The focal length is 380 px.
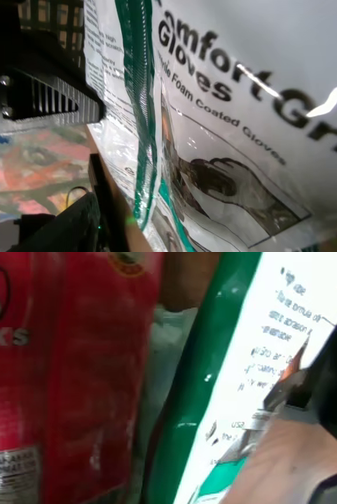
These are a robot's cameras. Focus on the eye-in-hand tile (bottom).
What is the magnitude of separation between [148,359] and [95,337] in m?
0.041

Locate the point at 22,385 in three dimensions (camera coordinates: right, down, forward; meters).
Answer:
(-0.046, 0.002, 0.117)

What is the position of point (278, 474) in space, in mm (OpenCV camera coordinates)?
(122, 108, 418)

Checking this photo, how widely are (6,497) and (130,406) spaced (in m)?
0.064

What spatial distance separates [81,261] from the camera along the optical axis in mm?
125

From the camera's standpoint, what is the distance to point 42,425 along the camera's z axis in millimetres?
126

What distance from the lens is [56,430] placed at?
0.131m

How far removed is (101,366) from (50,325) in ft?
0.094

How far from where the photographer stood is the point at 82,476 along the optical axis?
0.148 meters

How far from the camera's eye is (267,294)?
7.3 cm

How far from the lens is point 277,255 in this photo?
0.226 feet

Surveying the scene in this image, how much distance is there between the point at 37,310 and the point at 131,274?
43 millimetres

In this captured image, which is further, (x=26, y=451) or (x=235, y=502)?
(x=235, y=502)

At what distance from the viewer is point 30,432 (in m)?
0.122

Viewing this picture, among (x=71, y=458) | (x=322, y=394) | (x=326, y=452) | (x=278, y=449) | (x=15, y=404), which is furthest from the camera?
(x=326, y=452)

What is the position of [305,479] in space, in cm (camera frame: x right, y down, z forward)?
(18.2, 13.6, 50.2)

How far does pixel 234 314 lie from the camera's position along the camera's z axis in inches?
2.68

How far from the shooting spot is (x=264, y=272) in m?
0.068

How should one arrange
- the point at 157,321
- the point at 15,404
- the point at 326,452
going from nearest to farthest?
the point at 15,404 < the point at 157,321 < the point at 326,452

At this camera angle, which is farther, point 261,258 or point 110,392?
point 110,392

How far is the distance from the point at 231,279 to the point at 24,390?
3.14 inches

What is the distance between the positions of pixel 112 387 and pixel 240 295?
94mm

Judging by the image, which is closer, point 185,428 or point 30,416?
point 185,428
